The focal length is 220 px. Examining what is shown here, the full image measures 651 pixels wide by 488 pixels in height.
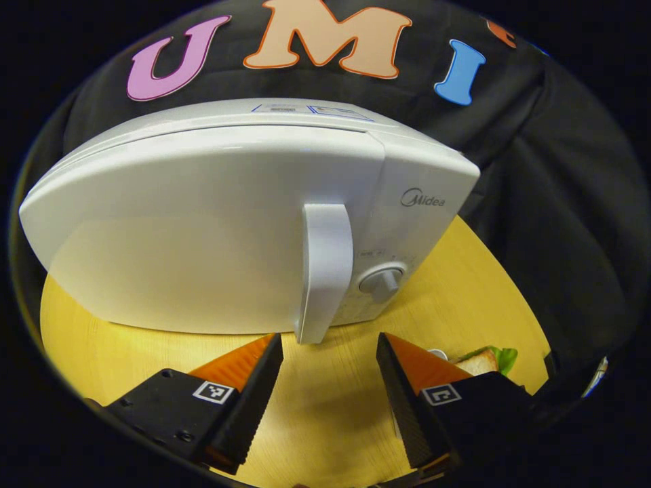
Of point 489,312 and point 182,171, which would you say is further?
point 489,312

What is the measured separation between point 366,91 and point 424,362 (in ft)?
1.881

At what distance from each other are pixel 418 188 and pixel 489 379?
111 millimetres

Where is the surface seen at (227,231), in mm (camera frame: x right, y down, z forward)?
(-51, -7, 104)

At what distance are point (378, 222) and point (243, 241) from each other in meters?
0.074

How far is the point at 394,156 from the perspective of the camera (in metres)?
0.085

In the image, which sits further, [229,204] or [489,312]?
[489,312]

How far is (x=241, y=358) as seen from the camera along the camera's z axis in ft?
0.332

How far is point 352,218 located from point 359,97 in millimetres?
492

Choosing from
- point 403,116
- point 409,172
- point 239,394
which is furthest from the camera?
point 403,116

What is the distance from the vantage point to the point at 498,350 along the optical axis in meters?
0.129

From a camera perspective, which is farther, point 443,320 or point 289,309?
point 443,320

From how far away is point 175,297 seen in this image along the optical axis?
144 mm

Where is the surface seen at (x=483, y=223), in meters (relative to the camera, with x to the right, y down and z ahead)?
(0.640, -0.099, 0.706)

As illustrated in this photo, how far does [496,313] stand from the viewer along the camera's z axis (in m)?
0.281

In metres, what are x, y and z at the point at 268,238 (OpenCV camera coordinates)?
(-0.030, -0.003, 0.113)

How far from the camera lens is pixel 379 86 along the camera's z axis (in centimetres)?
37.3

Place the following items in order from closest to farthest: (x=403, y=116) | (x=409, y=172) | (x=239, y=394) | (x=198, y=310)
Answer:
(x=239, y=394) → (x=409, y=172) → (x=198, y=310) → (x=403, y=116)

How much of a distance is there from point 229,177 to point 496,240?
3.119 ft

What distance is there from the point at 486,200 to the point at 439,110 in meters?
0.447

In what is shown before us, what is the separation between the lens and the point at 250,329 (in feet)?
0.697

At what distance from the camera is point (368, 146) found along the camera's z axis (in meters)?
0.082

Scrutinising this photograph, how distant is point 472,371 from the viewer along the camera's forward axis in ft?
0.429
